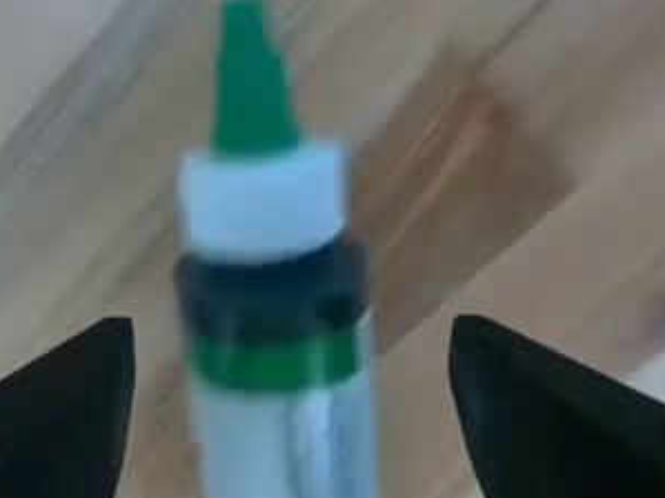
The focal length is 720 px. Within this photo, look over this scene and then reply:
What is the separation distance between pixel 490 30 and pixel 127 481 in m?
0.125

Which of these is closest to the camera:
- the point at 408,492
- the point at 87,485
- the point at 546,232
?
the point at 87,485

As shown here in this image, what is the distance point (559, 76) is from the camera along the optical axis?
14.2 centimetres

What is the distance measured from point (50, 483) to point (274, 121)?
68mm

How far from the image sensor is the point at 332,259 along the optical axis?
0.122 metres

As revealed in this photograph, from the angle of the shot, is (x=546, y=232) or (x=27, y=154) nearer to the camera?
(x=27, y=154)

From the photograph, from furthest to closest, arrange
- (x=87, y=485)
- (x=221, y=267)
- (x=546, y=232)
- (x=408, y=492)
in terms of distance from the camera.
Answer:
(x=408, y=492) > (x=546, y=232) > (x=221, y=267) > (x=87, y=485)

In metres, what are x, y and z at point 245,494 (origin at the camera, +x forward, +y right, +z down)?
(0.131, -0.016, 0.045)

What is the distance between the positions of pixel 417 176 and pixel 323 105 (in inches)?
0.94

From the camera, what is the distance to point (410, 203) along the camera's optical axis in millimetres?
148

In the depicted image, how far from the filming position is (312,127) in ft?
0.456

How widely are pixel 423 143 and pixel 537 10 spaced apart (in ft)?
0.103

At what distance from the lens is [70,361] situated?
0.277ft

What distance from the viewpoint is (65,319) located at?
0.482ft

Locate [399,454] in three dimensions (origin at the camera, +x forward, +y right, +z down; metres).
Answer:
(0.171, 0.015, 0.047)

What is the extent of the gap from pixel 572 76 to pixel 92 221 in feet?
0.318

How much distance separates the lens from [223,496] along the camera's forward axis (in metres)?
0.135

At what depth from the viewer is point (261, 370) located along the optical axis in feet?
0.395

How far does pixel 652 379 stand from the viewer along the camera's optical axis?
0.565 ft

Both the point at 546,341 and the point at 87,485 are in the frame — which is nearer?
the point at 87,485

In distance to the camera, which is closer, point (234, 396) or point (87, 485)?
point (87, 485)

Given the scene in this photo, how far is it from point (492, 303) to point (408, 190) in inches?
1.27

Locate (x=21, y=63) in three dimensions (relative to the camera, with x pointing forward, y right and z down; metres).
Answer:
(0.126, -0.058, -0.035)
